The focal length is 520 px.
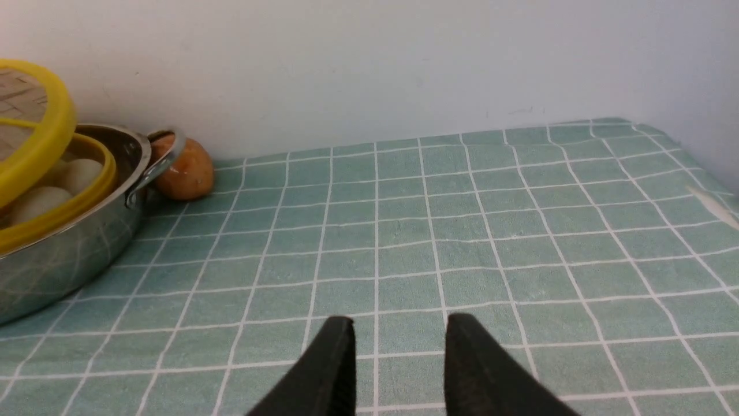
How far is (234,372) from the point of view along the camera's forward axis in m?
0.317

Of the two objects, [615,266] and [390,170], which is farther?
[390,170]

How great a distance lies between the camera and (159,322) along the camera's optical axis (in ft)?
1.218

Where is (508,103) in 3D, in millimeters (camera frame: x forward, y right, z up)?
(543, 132, 118)

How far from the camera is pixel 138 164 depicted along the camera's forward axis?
463 mm

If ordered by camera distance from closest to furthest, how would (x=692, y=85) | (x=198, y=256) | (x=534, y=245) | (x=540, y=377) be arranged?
(x=540, y=377) < (x=534, y=245) < (x=198, y=256) < (x=692, y=85)

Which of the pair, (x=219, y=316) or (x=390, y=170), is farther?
(x=390, y=170)

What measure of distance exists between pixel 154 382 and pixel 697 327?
318mm

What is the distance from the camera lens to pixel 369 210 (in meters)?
0.468

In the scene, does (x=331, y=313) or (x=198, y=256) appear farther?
(x=198, y=256)

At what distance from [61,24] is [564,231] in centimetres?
50.2

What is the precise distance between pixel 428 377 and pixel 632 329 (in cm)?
12.0

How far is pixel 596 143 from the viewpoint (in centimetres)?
51.4

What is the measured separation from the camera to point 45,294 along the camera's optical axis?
14.84 inches

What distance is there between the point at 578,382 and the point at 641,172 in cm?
25.1

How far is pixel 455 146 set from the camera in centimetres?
55.2

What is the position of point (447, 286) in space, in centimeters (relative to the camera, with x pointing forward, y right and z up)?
(35.6, 4.6, -4.7)

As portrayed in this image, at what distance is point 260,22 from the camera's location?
0.503 metres

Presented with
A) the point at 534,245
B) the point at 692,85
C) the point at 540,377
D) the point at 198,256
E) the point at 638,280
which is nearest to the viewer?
the point at 540,377

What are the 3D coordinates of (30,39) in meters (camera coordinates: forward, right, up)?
(0.518, -0.346, 0.177)

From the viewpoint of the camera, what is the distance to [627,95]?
1.754ft

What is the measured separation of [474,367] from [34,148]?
0.378 m

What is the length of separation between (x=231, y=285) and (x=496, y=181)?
0.812 feet
